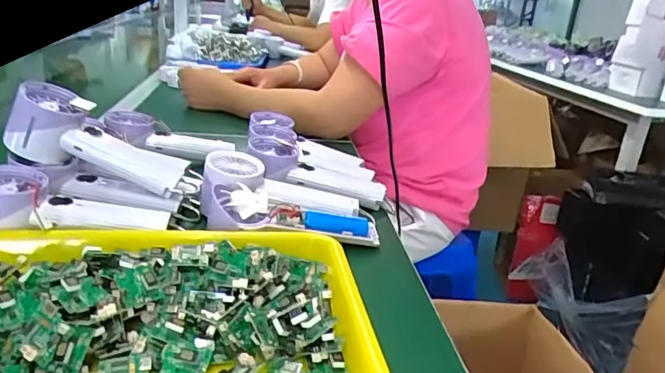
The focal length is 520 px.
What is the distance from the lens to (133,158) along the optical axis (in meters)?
0.526

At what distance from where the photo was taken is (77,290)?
34.5 centimetres

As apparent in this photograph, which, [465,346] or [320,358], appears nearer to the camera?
[320,358]

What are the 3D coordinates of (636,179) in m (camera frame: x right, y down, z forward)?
(0.836, -0.020, 1.431)

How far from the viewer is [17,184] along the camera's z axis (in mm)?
476

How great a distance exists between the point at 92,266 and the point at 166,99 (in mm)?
712

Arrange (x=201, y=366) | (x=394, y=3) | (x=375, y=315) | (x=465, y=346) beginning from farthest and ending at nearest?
(x=465, y=346) → (x=394, y=3) → (x=375, y=315) → (x=201, y=366)

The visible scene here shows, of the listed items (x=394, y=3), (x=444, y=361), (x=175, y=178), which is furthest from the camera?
(x=394, y=3)

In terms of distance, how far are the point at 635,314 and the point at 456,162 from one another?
25.51 inches

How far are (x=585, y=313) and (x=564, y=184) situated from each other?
1023mm

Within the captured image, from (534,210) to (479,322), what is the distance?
29.78 inches

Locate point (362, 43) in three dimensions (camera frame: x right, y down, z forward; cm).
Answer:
(4.5, -21.6, 77.9)

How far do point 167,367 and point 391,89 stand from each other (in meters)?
0.628

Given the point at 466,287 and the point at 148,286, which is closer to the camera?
the point at 148,286

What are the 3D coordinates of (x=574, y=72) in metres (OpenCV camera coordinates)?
(0.800, -0.378, 1.722)

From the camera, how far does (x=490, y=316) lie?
3.247 feet

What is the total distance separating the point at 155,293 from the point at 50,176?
8.21 inches

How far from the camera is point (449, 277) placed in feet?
3.815

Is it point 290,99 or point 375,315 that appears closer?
point 375,315

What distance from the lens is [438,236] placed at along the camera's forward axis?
3.390 feet

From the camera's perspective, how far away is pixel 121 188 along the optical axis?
1.725ft

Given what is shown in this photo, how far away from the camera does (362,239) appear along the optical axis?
52.6 centimetres

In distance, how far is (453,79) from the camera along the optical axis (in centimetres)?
92.4
